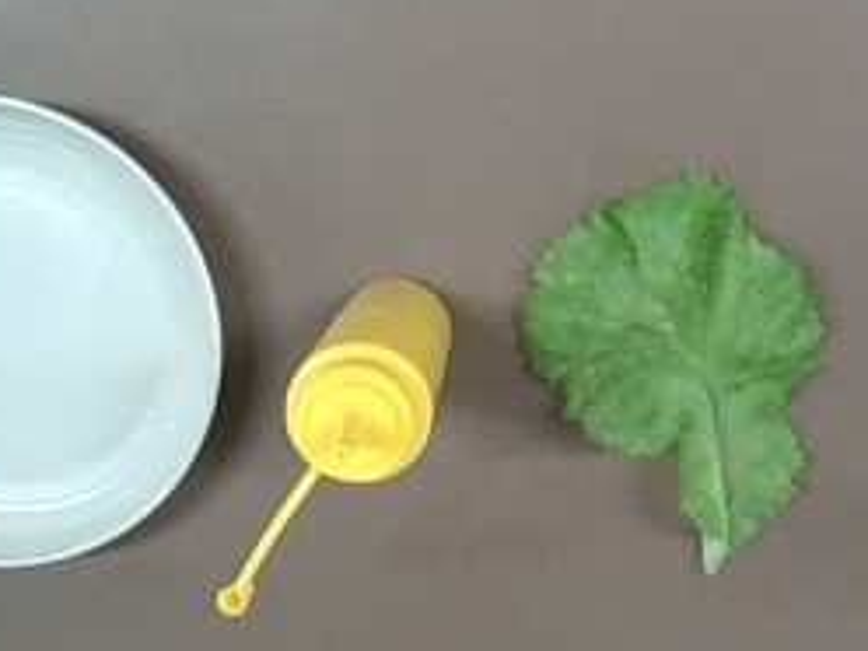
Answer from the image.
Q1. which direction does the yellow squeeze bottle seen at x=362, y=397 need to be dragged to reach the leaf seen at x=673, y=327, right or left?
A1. right

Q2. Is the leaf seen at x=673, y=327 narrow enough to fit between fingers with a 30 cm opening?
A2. Yes

